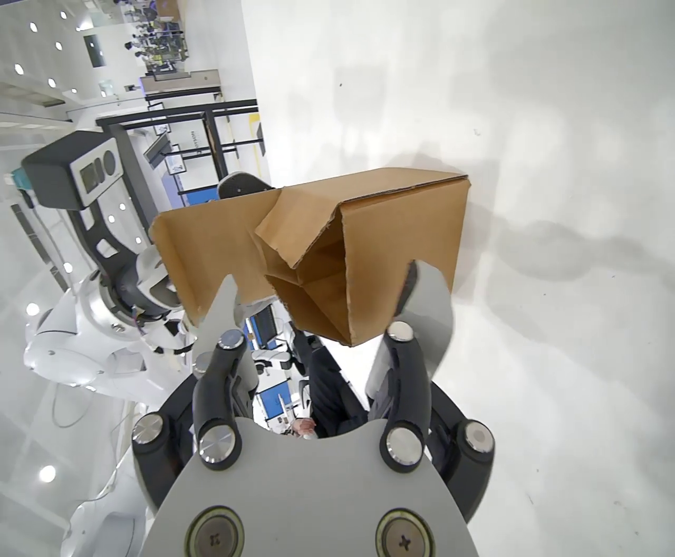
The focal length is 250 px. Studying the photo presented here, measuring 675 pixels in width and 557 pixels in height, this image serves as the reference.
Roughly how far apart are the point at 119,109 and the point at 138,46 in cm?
101.6

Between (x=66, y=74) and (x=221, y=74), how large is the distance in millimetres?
2983

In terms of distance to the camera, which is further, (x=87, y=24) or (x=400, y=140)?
(x=87, y=24)

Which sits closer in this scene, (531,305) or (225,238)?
(531,305)

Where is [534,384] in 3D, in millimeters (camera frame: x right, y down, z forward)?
(115, 64, 126)

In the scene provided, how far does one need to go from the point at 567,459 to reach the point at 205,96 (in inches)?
168.81

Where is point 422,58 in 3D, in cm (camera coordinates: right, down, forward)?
(5.4, -11.4, 13.1)

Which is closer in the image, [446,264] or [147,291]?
[446,264]

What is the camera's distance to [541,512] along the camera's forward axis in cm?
13.8

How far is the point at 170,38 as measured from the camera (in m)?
3.606

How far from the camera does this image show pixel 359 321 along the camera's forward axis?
0.133m

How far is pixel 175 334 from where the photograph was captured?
0.769ft

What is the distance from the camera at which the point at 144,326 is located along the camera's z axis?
219mm

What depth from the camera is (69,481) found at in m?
2.946

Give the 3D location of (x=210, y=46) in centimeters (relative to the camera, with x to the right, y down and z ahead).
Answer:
(-135.4, -263.4, 289.4)

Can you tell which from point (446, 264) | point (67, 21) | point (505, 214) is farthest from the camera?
point (67, 21)

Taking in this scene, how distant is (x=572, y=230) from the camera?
9.3 cm

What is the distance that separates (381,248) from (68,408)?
5420 millimetres

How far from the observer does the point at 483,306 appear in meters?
0.145

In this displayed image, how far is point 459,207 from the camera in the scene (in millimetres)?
134

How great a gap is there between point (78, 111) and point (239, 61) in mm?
3732

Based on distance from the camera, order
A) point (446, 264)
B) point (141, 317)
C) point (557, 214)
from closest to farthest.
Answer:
point (557, 214) → point (446, 264) → point (141, 317)

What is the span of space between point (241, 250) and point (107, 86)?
225.90 inches
